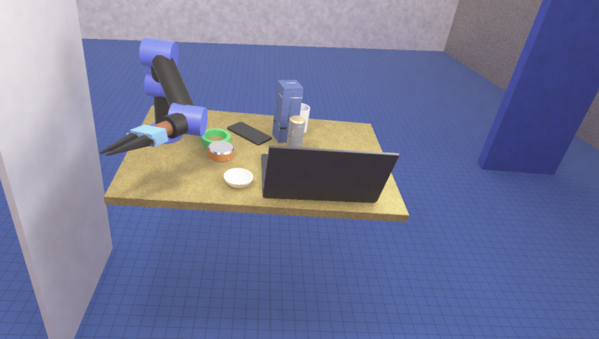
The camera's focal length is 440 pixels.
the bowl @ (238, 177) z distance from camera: 1.33 m
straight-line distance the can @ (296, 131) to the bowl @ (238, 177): 0.25 m
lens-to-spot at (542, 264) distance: 2.36 m
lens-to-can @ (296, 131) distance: 1.43 m
